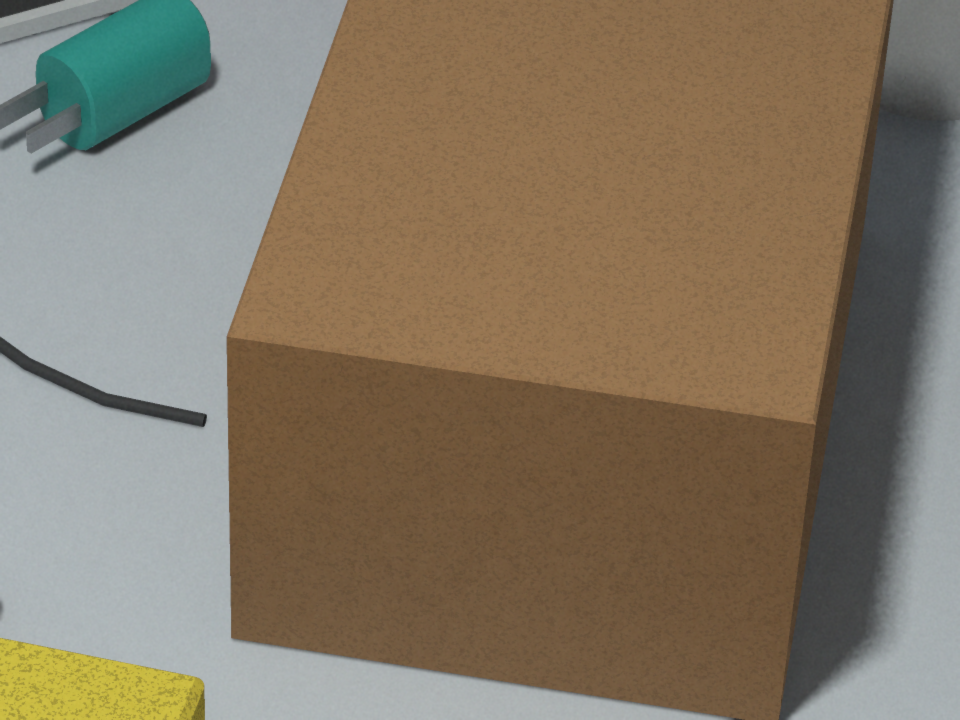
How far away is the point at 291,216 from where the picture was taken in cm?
80.6

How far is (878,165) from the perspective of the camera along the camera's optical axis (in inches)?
38.24

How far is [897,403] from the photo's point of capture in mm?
903

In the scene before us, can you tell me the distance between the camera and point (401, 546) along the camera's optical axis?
2.651 feet

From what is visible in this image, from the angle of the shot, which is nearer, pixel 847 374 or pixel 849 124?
pixel 849 124

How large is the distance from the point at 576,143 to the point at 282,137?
0.530 ft

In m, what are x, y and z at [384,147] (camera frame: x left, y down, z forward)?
(0.021, -0.047, 0.824)

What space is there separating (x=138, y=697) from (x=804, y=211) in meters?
0.177

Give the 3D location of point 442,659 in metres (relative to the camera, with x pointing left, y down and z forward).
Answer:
(0.008, 0.066, 0.829)

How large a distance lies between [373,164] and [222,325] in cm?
11.0

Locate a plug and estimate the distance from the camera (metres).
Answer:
(114, 73), 0.951 metres

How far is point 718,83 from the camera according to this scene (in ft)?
2.773

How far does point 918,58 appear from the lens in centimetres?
97.0

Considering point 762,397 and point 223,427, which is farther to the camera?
point 223,427

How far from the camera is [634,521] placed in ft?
2.593

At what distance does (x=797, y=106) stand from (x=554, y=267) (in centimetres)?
8.0

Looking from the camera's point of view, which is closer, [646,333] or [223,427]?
[646,333]

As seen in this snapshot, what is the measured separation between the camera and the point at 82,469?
87.7cm
